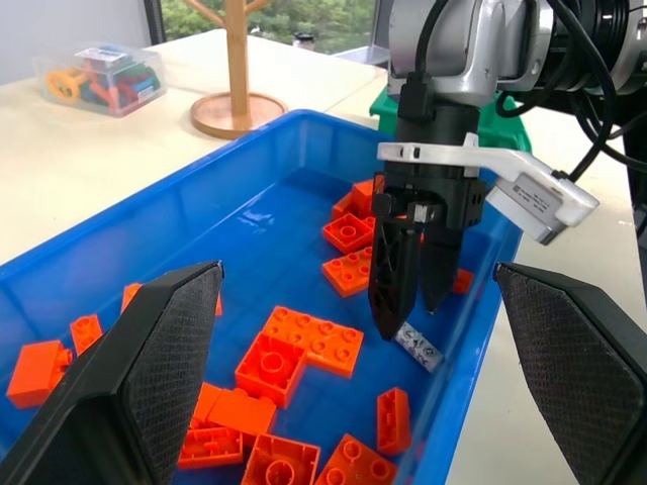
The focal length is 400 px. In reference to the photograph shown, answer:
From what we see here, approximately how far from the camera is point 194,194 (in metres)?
0.301

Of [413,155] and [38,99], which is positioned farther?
[38,99]

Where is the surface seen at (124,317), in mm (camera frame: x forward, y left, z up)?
(69, 35, -12)

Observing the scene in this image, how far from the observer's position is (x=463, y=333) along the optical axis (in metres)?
0.207

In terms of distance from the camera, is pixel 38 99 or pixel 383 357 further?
pixel 38 99

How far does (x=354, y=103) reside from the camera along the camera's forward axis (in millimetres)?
598

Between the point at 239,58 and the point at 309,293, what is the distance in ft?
1.051

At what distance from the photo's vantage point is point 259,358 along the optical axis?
231 millimetres

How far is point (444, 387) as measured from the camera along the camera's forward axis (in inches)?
7.12

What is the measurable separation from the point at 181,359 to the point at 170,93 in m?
0.588

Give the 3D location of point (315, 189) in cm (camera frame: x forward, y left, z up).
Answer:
(38.7, 0.9, 5.5)

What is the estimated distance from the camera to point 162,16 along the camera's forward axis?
0.901 m

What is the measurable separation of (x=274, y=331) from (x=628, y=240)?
36.1 centimetres

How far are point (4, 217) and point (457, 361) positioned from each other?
375 millimetres

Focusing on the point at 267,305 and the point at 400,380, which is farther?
the point at 267,305

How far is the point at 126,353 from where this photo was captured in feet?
0.200

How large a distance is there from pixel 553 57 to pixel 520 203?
0.299 ft

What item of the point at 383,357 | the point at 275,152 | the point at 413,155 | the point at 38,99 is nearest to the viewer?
the point at 413,155

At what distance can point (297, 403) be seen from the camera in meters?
0.225

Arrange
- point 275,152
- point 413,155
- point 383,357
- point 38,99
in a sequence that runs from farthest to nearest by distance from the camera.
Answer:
point 38,99, point 275,152, point 383,357, point 413,155

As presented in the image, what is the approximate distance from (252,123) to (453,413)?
0.413 m

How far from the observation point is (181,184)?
28.5 cm

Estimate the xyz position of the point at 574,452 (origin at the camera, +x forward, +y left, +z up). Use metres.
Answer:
(0.070, -0.044, -0.036)
